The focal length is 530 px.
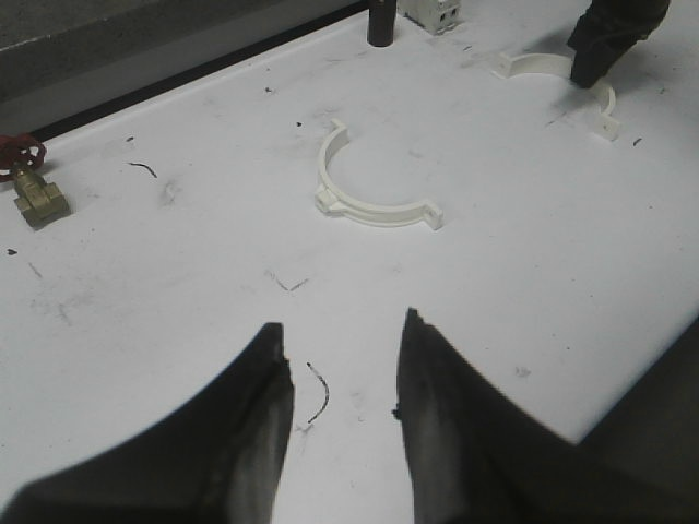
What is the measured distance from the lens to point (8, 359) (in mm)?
368

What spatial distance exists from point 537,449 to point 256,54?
596 millimetres

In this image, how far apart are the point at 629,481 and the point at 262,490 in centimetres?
5.6

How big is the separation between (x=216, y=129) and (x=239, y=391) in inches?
18.40

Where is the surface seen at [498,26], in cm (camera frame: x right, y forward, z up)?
(18.0, 65.5, 25.6)

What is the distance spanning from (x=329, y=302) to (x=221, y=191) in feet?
0.490

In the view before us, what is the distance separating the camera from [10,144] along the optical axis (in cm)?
43.4

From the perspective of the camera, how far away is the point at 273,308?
399 mm

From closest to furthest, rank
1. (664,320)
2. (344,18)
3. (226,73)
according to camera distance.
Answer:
1. (664,320)
2. (226,73)
3. (344,18)

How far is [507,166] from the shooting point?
1.644 ft

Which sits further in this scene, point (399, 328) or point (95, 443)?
point (399, 328)

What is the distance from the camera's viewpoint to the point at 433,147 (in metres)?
0.515

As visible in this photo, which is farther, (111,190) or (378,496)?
(111,190)

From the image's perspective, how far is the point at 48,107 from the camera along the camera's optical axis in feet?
1.617

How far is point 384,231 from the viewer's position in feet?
1.468

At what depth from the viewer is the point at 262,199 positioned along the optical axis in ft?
1.534

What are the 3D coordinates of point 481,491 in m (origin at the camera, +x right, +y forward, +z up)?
(0.017, 0.071, -0.034)

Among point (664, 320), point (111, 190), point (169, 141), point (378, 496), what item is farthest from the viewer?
point (169, 141)

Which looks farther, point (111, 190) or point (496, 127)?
point (496, 127)

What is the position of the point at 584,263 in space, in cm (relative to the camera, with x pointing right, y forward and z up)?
(18.8, 43.2, -2.1)

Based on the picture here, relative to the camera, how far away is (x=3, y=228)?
43.8 cm

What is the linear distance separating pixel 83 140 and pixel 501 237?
392 millimetres
